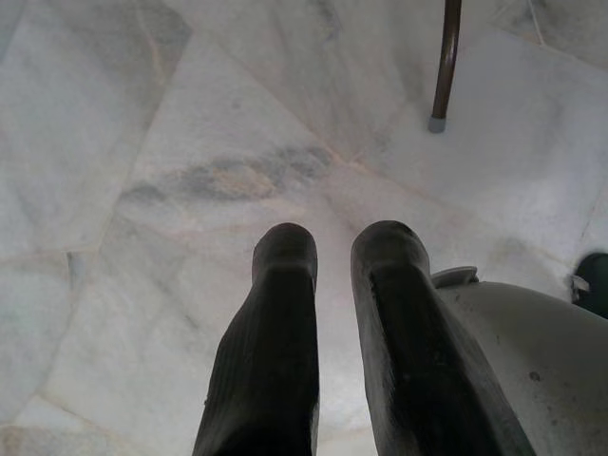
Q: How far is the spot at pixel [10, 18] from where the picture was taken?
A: 69.8 centimetres
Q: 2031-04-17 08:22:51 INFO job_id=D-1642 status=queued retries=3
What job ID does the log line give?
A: D-1642
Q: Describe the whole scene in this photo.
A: Two dark gripper fingers reach in from the bottom edge, above a pale stone floor with grey and tan veining. A thin brown leg or rod with a grey tip comes down from the top right. At the lower right there is a rounded grey object, with part of something dark at the right edge.
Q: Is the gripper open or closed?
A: Open
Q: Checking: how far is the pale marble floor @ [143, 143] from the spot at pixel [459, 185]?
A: 52.4 centimetres
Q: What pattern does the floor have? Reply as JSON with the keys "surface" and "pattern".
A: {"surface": "floor", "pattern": "marble-like veining"}
